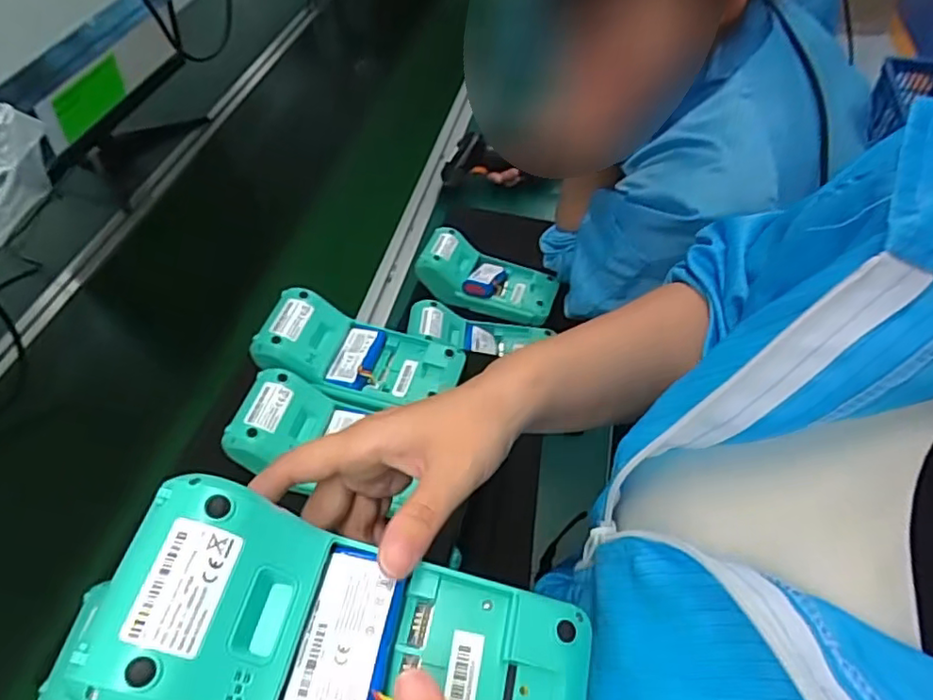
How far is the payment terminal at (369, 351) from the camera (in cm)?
54.5
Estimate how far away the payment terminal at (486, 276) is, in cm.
78.0
